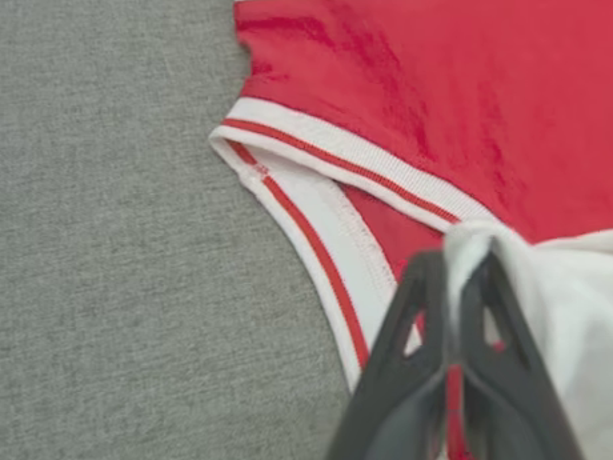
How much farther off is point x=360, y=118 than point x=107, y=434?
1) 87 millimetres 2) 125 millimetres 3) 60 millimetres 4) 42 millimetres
4) 42 millimetres
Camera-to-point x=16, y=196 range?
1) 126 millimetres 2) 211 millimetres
2) 211 millimetres
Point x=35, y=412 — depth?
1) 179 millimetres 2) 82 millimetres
1) 179 millimetres
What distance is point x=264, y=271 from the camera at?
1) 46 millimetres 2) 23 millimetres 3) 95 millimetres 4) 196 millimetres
4) 196 millimetres
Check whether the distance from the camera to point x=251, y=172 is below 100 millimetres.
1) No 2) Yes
1) No
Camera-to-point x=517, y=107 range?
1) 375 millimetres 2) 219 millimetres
2) 219 millimetres
